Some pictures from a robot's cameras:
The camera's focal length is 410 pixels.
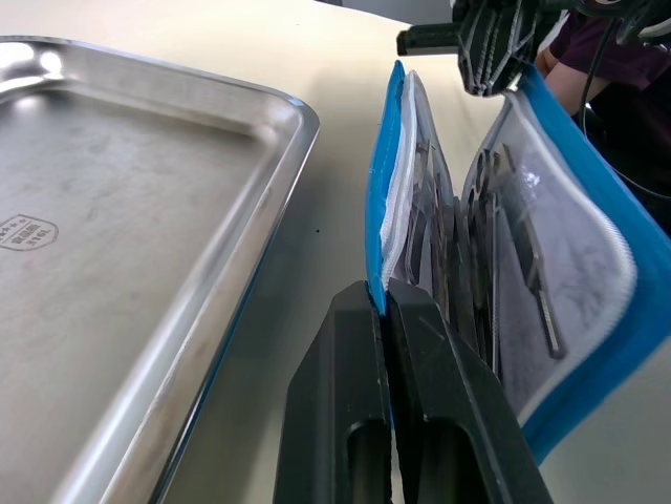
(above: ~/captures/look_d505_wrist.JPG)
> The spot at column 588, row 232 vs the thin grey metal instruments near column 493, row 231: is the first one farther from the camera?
No
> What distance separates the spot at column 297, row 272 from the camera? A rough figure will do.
Approx. 176 mm
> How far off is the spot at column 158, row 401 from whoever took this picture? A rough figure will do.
Approx. 103 mm
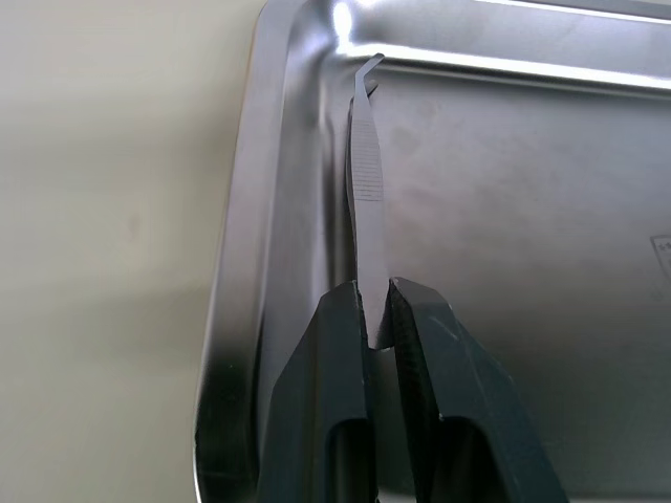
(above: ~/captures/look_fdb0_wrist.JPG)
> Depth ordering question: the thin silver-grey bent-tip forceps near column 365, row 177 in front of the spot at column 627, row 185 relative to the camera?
Yes
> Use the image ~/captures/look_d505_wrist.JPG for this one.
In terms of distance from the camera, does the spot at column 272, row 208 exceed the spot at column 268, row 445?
Yes
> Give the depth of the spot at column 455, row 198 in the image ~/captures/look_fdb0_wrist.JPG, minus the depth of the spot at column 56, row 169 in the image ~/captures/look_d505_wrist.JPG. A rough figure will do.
-64 mm
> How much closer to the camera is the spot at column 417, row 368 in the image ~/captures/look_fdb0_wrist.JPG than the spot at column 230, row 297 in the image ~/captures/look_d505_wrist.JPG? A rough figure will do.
65 mm
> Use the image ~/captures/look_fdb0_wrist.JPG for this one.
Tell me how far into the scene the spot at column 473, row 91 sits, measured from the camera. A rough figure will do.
Approx. 167 mm
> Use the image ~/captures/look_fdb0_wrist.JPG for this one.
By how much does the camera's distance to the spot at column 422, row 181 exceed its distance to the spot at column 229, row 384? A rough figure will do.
Approx. 56 mm
